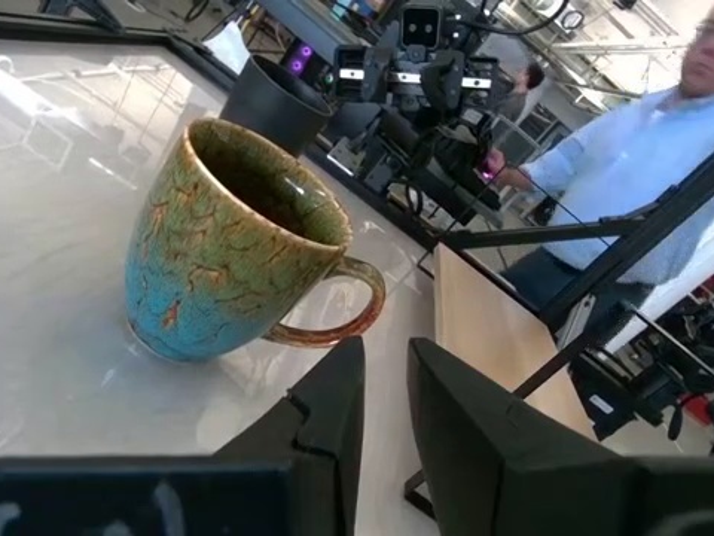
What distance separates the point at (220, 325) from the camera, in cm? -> The distance from the camera to the point at (220, 325) is 23.9 cm.
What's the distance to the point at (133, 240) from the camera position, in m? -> The range from the camera to the point at (133, 240) is 0.246 m.
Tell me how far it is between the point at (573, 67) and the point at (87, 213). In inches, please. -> The actual distance between the point at (573, 67) and the point at (87, 213) is close to 174.0 in.
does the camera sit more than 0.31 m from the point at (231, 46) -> Yes.
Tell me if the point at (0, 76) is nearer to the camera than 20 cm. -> No.
